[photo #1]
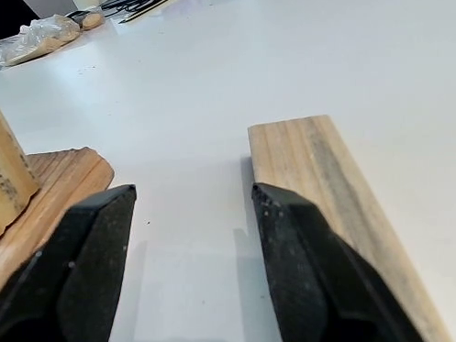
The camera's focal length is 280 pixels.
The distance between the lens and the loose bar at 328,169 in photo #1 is 0.114 meters.
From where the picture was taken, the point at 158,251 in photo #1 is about 0.119 meters away.
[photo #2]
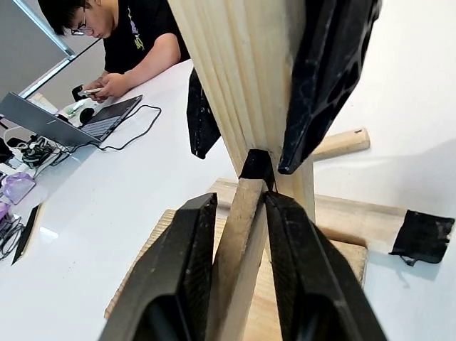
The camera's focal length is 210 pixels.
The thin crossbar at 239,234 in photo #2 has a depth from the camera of 0.087 meters.
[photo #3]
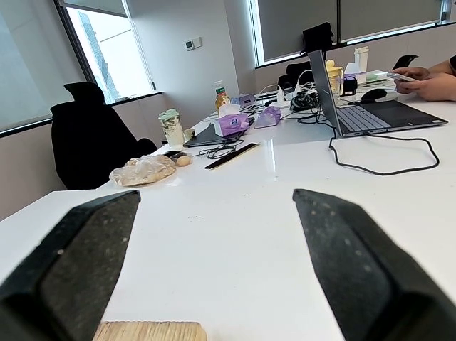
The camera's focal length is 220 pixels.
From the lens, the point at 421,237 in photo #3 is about 0.240 meters away.
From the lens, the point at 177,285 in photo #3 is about 0.263 meters away.
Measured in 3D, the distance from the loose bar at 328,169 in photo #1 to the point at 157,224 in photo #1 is 0.080 meters.
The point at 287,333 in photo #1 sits 0.072 meters from the camera.
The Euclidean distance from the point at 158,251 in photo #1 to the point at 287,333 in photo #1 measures 0.066 meters.
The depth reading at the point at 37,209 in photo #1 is 0.126 meters.
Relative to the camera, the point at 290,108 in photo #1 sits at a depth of 0.174 meters.
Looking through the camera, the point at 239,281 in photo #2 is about 0.081 meters away.
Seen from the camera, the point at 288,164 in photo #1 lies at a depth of 0.120 meters.
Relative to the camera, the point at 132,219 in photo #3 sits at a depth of 0.091 meters.
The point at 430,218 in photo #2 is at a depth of 0.174 meters.
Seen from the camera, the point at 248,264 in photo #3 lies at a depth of 0.266 meters.
